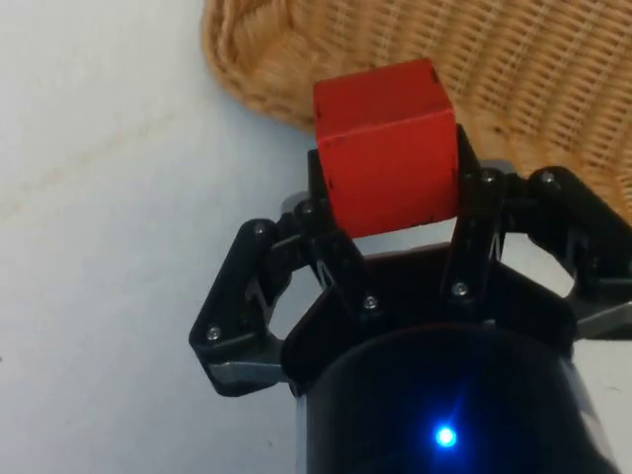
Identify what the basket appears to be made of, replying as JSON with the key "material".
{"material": "wicker"}

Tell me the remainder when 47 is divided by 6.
The remainder when 47 is divided by 6 is 5.

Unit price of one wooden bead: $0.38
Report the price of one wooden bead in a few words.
$0.38

Quick one: depth of the cube at (386, 148)?
about 192 mm

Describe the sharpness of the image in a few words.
Slightly soft and blurry

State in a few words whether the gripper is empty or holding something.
Holding something

